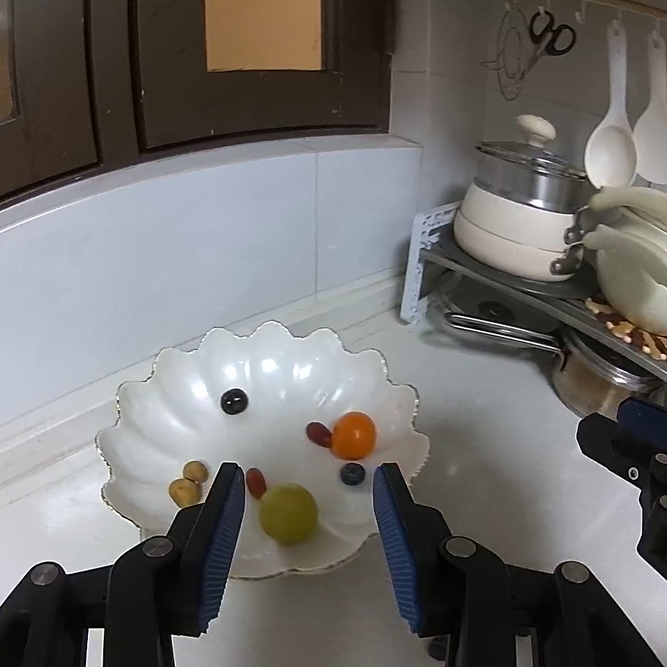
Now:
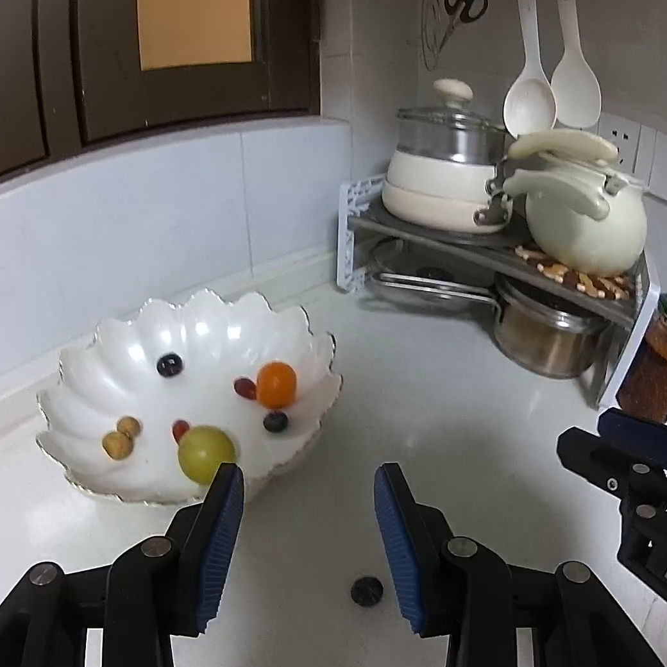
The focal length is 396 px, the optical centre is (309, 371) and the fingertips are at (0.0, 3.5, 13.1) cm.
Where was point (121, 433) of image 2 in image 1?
[189, 481]
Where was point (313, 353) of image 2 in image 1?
[394, 404]
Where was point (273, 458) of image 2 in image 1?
[354, 516]
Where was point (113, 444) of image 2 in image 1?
[182, 493]
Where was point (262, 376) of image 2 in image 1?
[342, 426]
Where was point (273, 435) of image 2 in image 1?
[351, 488]
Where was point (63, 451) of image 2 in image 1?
[131, 504]
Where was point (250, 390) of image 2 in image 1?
[324, 437]
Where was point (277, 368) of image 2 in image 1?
[358, 419]
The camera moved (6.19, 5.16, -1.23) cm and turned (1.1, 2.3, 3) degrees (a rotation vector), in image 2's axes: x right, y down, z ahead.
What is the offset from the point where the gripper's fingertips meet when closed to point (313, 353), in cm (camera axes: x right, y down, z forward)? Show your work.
In image 1: (394, 404)
Lens distortion: small
With the camera's turn undone = (394, 404) rotated by (-1.1, -2.3, -3) degrees = (379, 407)
Parallax in x = 379 - 313 = 66 px
Pixels from centre = 379 - 309 = 70 px
Depth = (focal length * move right - pixels from centre * move ahead) / parallax = (396 * 6.19 - 70 * (-1.23)) / 66 = (2451.24 - (-86.1)) / 66 = 2537.34 / 66 = 38.4 cm
Right of the camera = (x - centre x) * depth / focal length = (313 - 309) * 38.4 / 396 = 0.4 cm
Down from the camera = (y - centre y) * depth / focal length = (353 - 371) * 38.4 / 396 = -1.7 cm
Offset = (right, down, depth) - fingertips = (0.4, -1.7, 38.4) - (0.0, 3.5, 13.1) = (0.4, -5.2, 25.3) cm
Is that point where the fingertips would close? no
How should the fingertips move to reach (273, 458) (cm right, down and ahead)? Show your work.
In image 1: (354, 516)
Lens distortion: small
With the camera's turn undone = (354, 516) rotated by (-1.1, -2.3, -3) degrees = (346, 522)
Parallax in x = 346 - 273 = 73 px
Pixels from centre = 346 - 309 = 37 px
Depth = (focal length * move right - pixels from centre * move ahead) / parallax = (396 * 6.19 - 37 * (-1.23)) / 73 = (2451.24 - (-45.51)) / 73 = 2496.75 / 73 = 34.2 cm
Right of the camera = (x - centre x) * depth / focal length = (273 - 309) * 34.2 / 396 = -3.1 cm
Down from the camera = (y - centre y) * depth / focal length = (458 - 371) * 34.2 / 396 = 7.5 cm
Offset = (right, down, depth) - fingertips = (-3.1, 7.5, 34.2) - (0.0, 3.5, 13.1) = (-3.1, 4.0, 21.1) cm
Is that point where the fingertips would close? no
